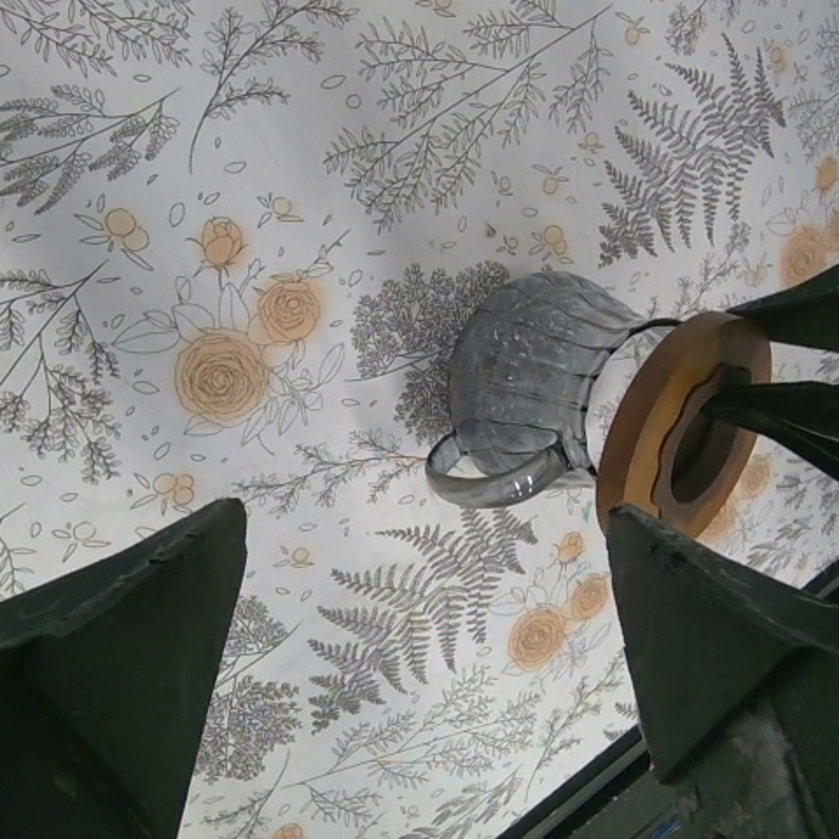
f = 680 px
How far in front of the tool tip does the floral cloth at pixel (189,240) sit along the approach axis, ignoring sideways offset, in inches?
6.0

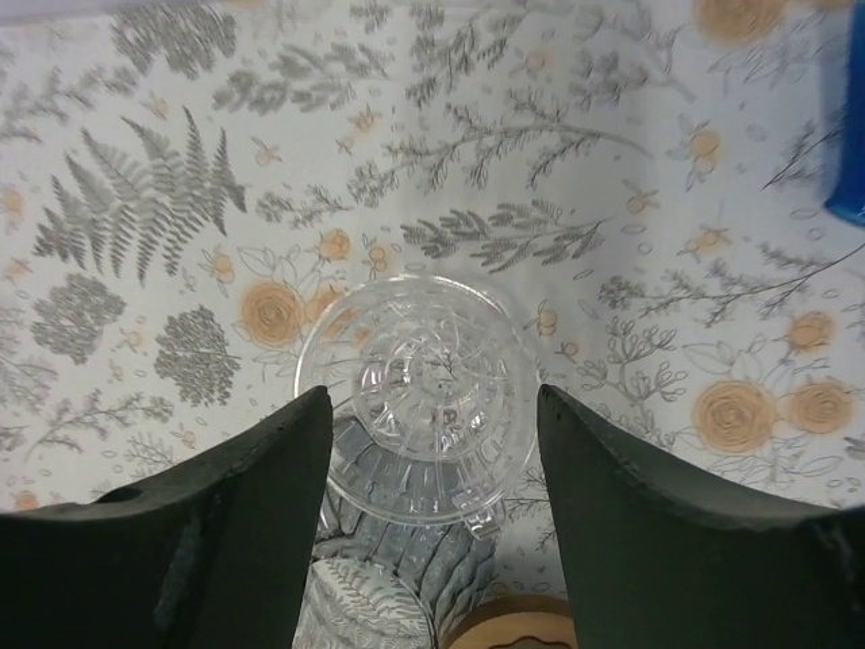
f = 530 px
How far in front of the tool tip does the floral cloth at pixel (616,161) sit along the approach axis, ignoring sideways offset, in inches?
6.2

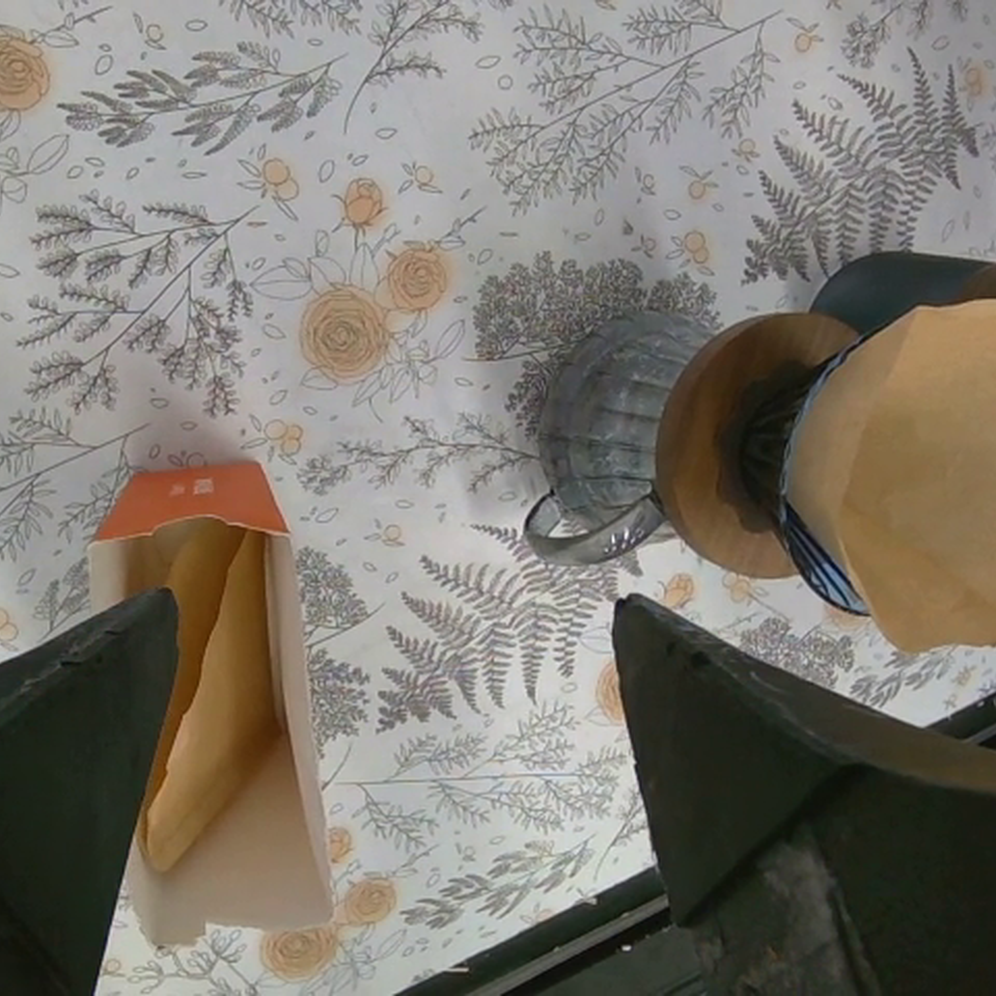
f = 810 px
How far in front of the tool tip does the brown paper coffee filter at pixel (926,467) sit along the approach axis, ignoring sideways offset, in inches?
3.0

